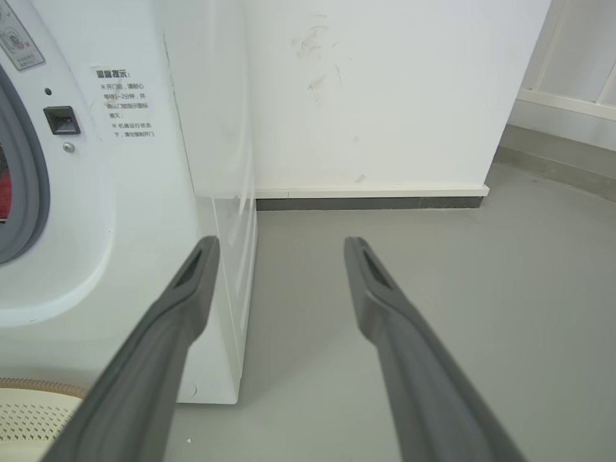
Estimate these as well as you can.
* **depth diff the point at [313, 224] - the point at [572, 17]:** -15.8 cm
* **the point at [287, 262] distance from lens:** 80.5 cm
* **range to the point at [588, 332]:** 67.1 cm
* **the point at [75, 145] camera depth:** 24.1 cm
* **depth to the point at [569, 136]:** 134.5 cm
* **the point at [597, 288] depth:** 76.7 cm
